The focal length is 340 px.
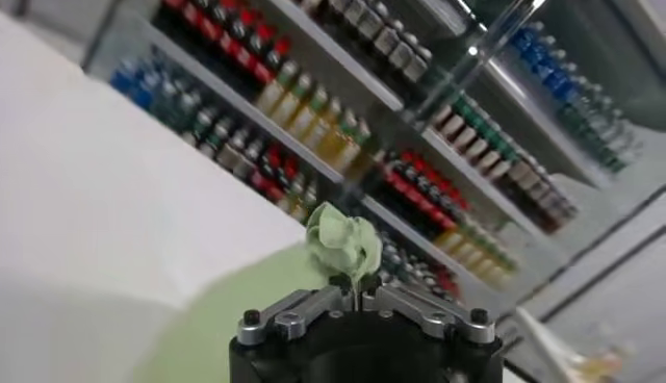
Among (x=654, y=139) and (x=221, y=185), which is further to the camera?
(x=654, y=139)

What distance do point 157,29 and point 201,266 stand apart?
1.05 metres

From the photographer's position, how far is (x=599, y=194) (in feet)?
4.99

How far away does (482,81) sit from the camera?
1517 millimetres

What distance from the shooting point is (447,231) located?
1517 millimetres

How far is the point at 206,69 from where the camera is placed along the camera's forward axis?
116.7 centimetres

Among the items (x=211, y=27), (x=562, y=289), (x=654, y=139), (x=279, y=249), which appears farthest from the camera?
(x=562, y=289)

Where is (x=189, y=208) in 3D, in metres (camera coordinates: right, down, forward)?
(-0.192, 0.015, 0.460)

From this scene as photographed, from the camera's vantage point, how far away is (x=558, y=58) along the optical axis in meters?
1.30

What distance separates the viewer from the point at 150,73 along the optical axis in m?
1.23

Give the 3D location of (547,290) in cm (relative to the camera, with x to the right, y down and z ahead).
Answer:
(154.7, 67.4, 245.3)

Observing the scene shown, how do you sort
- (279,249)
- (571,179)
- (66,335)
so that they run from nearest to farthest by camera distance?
(66,335), (279,249), (571,179)

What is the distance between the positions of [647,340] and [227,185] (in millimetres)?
3466

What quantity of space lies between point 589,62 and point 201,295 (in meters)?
1.74

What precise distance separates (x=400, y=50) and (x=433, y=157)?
59.5 centimetres

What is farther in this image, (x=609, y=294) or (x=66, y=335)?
(x=609, y=294)

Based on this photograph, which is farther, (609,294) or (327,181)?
(609,294)

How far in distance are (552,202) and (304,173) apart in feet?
3.60

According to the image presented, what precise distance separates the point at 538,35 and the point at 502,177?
552 millimetres

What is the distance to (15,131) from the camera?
1.170 feet

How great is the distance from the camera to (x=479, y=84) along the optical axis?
153.1 cm

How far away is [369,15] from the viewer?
117.4 centimetres

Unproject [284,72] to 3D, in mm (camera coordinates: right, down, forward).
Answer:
(-172, -442, 1215)
